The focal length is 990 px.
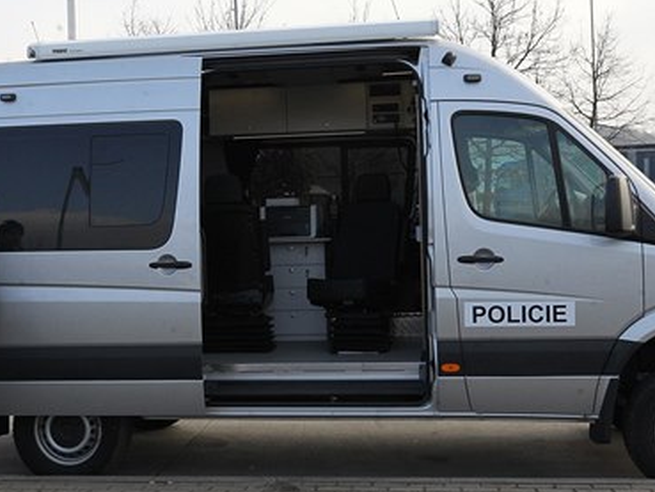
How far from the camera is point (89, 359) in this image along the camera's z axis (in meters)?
6.21

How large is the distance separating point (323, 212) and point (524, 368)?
9.21 ft

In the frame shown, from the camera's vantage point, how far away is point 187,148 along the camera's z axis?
20.6ft

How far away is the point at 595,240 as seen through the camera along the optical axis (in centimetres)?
597

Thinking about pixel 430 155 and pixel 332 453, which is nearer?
pixel 430 155

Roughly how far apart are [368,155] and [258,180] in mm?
1003

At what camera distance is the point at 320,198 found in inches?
336

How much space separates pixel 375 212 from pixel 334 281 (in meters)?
0.74

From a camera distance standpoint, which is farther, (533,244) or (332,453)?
(332,453)

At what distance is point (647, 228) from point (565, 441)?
2.36 meters

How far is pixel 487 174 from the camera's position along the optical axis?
20.1ft

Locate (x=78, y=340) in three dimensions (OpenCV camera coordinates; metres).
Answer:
(-1.57, 0.59, 6.21)

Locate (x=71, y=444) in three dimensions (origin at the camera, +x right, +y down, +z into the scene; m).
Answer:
(-1.69, 1.32, 6.54)

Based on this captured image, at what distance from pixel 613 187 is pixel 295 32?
217cm

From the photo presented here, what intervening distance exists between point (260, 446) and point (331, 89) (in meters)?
2.93

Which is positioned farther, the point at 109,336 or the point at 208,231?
the point at 208,231

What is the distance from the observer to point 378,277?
7.68 m

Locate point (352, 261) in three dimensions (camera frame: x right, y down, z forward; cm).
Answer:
(19, 12, 778)

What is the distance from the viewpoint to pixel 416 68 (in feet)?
20.5

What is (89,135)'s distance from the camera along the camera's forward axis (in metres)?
6.38

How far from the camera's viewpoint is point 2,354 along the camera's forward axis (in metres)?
6.29
